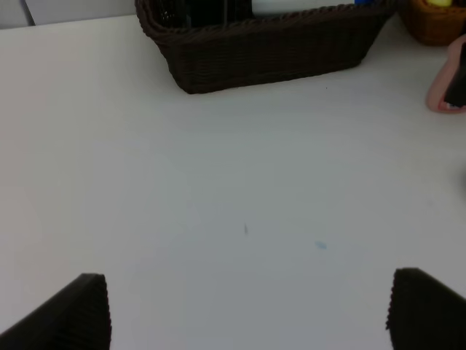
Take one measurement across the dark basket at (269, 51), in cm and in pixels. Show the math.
True size: about 25.4 cm
Opposite edges: (158, 47), (370, 47)
Size in pixels = 370 - 158 = 212 px
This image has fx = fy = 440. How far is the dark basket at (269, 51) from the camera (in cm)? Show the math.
Distance = focal length * true size / size in pixels = 440 * 25.4 / 212 = 52.7 cm
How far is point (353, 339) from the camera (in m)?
0.374
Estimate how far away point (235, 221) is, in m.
0.440
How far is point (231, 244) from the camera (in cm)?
42.4
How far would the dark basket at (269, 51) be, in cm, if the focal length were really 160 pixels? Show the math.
Distance = focal length * true size / size in pixels = 160 * 25.4 / 212 = 19.2 cm
